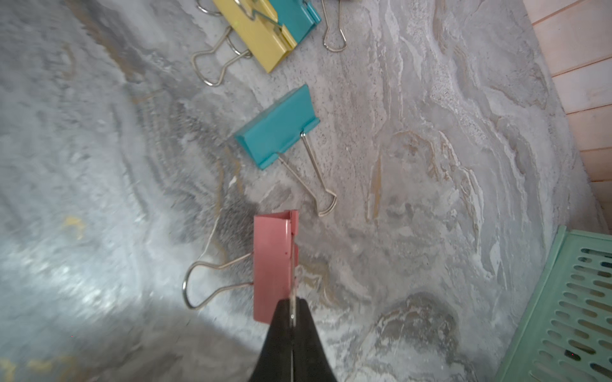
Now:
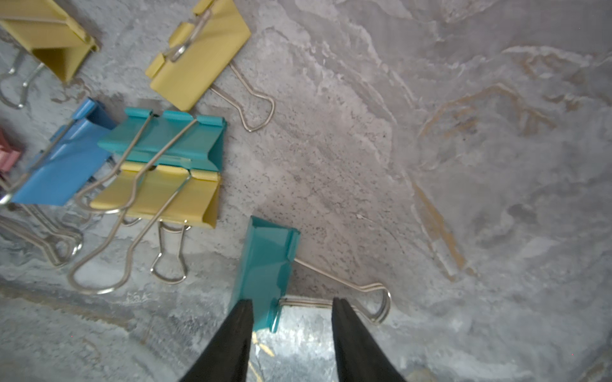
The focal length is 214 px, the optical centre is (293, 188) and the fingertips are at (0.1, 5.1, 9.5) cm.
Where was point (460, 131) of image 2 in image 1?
[409, 149]
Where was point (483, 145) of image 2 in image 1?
[413, 164]
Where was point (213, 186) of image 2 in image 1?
[284, 50]
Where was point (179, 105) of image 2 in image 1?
out of view
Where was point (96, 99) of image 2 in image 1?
out of view
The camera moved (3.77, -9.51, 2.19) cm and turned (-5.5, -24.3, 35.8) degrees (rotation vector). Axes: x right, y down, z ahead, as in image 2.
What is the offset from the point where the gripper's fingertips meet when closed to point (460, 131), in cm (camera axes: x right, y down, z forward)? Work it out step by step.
Match in image 1: (409, 149)
Lens distortion: small
Without the rotation = (409, 149) rotated by (5.5, 24.3, -35.8) degrees = (492, -15)
Disparity in y = -15 − 131 = -146 px
Pixels from centre = -15 − 188 = -203 px
Depth = (focal length × move down − pixels from centre × move ahead) / disparity = (214 × (-9.51) − (-203) × 2.19) / (-146) = (-2035.14 − (-444.57)) / (-146) = -1590.57 / (-146) = 10.9 cm
Right of the camera ≈ 8.5 cm
Down from the camera ≈ -2.7 cm
Offset = (right, down, depth) − fingertips = (8.5, -2.7, 10.9) − (0.1, 5.1, 9.5) = (8.4, -7.8, 1.4) cm
Is that point where the fingertips would close? no
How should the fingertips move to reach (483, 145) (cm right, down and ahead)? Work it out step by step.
Match in image 1: (413, 164)
Lens distortion: small
Without the rotation = (413, 164) rotated by (5.5, 24.3, -35.8) degrees = (512, -3)
Disparity in y = -3 − 145 = -148 px
Pixels from centre = -3 − 188 = -191 px
Depth = (focal length × move down − pixels from centre × move ahead) / disparity = (214 × (-9.51) − (-191) × 2.19) / (-148) = (-2035.14 − (-418.29)) / (-148) = -1616.85 / (-148) = 10.9 cm
Right of the camera ≈ 9.7 cm
Down from the camera ≈ -2.0 cm
Offset = (right, down, depth) − fingertips = (9.7, -2.0, 10.9) − (0.1, 5.1, 9.5) = (9.6, -7.1, 1.4) cm
Is that point where the fingertips would close? no
